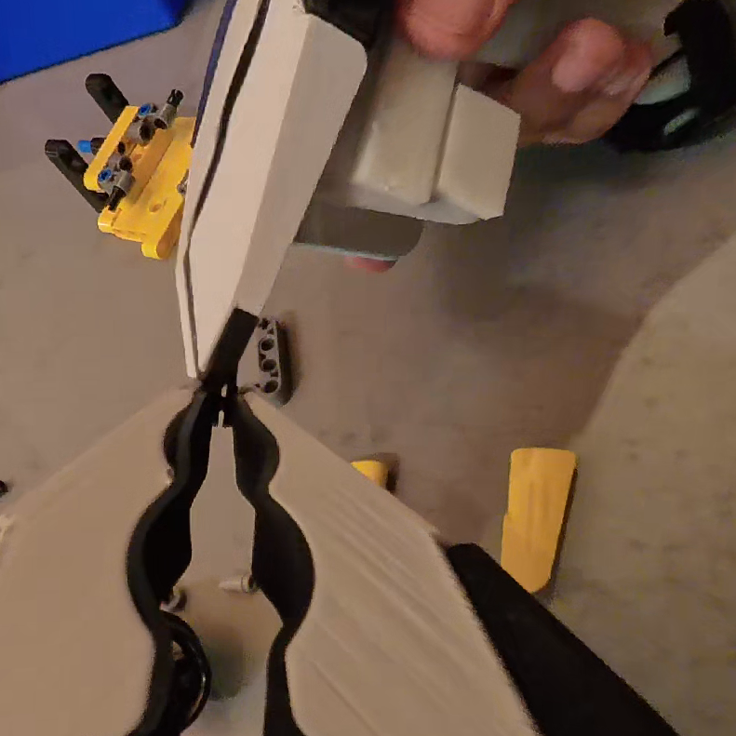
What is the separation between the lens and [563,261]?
0.756 feet

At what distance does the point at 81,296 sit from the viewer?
29.5 centimetres

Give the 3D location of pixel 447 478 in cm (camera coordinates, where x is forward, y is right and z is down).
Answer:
(20.5, 2.0, 3.1)

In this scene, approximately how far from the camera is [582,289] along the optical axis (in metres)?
0.22

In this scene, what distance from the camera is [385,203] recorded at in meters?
0.16

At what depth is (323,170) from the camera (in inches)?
6.00

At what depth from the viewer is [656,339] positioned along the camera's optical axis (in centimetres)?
20.9

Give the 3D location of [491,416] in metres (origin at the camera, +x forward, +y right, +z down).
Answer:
(0.212, 0.031, 0.015)

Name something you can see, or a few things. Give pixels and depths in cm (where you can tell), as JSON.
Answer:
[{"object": "small black pin", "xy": [223, 396]}, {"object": "small yellow sub-assembly", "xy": [140, 178], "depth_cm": 30.1}]

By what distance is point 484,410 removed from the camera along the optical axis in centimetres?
21.3

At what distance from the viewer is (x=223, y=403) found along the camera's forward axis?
14.6 cm
